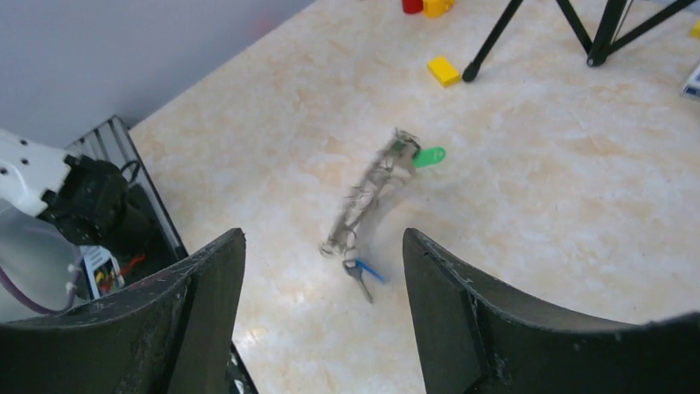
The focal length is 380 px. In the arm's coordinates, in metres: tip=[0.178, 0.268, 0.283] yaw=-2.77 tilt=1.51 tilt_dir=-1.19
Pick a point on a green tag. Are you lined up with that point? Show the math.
Green tag: at (431, 155)
Spot straight below the gripper: (401, 371)
Gap right in the picture ≈ 0.064 m
Gap up in the picture ≈ 0.242 m
Picture right, in the arm's axes = (cos(yaw), sin(yaw)) = (cos(-2.77), sin(-2.77)) = (-0.932, -0.363)
Picture up, in the arm's axes = (-sin(yaw), cos(yaw)) = (0.363, -0.932)
Move = gap right × picture right + gap up × picture up = 0.064 × (-0.932, -0.363) + 0.242 × (0.363, -0.932) = (0.028, -0.249) m
Goal = tip + move = (0.178, 0.268) + (0.028, -0.249) = (0.206, 0.019) m
Distance to move = √(0.028² + (-0.249)²) = 0.251 m
Lined up (within 0.02 m)? 0.251 ≥ 0.02, so no
